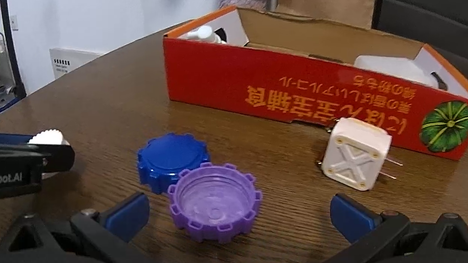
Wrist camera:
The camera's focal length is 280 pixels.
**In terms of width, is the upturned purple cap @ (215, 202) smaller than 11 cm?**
yes

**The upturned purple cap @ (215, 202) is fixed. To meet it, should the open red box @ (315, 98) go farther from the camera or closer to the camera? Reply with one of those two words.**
closer

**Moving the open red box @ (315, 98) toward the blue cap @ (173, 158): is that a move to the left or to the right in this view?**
left

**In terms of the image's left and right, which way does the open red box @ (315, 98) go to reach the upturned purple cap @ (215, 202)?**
left

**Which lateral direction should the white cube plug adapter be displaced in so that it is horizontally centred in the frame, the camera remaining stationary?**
left

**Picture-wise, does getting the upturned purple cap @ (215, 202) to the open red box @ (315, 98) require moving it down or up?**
up

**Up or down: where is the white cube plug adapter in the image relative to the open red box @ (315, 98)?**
down

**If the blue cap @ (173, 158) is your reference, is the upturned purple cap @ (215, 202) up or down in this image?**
down

